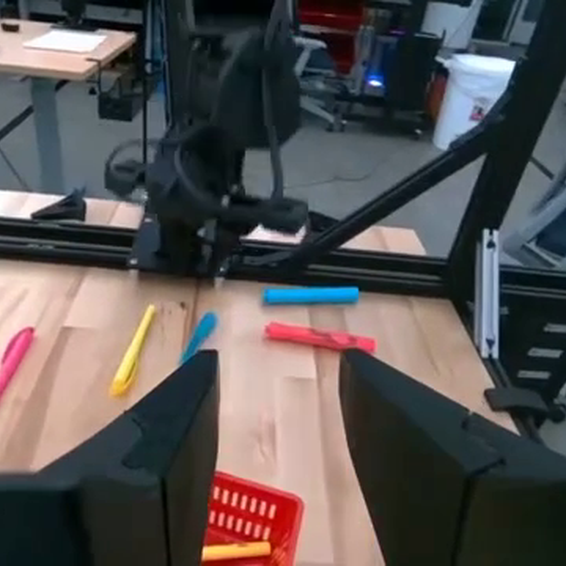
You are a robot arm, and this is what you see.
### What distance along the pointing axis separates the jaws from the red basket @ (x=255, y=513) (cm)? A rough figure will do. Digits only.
19

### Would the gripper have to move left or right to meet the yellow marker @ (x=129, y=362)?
left

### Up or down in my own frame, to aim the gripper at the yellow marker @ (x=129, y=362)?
down

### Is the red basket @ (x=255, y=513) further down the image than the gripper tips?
yes

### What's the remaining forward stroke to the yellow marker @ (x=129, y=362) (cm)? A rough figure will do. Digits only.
36

